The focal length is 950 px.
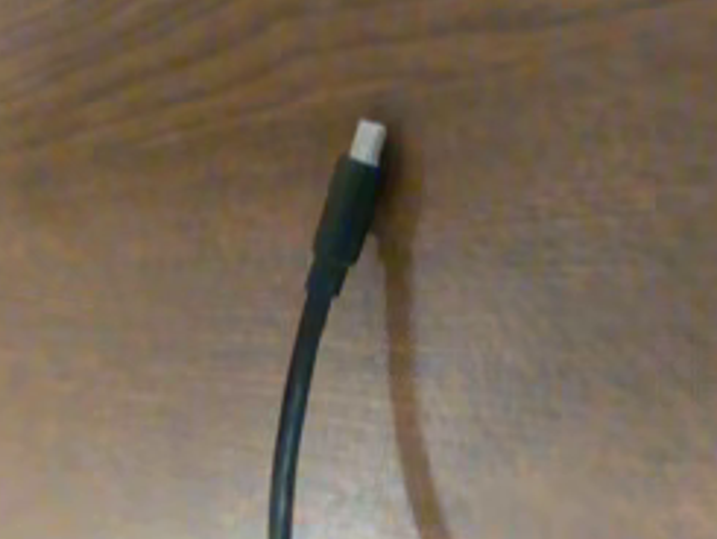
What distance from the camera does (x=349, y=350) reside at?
0.611 ft

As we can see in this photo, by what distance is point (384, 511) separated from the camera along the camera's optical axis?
0.19 metres

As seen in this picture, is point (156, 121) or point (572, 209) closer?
point (572, 209)

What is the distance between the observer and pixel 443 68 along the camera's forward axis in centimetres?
16.1

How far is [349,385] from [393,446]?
0.01 metres

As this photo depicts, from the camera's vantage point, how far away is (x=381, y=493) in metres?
0.19

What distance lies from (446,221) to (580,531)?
0.181ft

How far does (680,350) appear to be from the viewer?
0.14 m

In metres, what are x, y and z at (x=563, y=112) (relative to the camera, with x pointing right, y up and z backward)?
(0.031, 0.024, -0.148)

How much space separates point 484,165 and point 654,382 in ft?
0.14

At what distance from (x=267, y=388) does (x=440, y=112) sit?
0.244 feet

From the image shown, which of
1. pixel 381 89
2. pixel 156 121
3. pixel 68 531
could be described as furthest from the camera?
pixel 68 531

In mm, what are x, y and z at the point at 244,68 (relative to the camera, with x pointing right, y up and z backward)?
(-24, 41, -193)

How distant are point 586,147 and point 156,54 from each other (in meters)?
0.11

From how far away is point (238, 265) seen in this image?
20.4 centimetres

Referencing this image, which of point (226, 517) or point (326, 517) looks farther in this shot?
point (226, 517)

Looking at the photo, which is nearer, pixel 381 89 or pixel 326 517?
pixel 381 89

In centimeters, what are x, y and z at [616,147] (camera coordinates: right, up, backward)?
(3.8, 1.8, -14.3)

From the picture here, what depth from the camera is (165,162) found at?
0.22 m

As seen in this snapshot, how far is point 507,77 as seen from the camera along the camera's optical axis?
6.04 inches

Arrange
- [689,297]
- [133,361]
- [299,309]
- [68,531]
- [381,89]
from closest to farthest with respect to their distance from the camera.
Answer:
[689,297] < [381,89] < [299,309] < [133,361] < [68,531]

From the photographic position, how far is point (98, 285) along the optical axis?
0.24 metres
